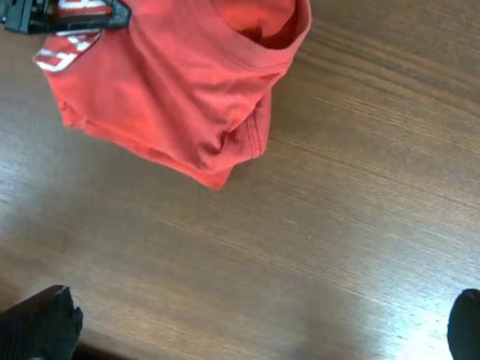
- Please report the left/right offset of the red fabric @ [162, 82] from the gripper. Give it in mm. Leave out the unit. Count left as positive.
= +80
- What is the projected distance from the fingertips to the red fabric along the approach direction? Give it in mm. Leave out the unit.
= 242
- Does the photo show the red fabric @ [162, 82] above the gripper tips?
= yes
